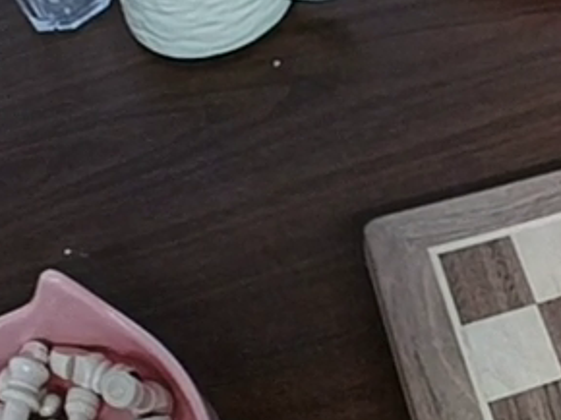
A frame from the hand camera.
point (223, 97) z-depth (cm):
33.4
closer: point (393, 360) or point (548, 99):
point (393, 360)
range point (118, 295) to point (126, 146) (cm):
8.0
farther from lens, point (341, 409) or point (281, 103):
point (281, 103)
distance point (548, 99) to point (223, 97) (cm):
16.7
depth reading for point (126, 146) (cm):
32.7
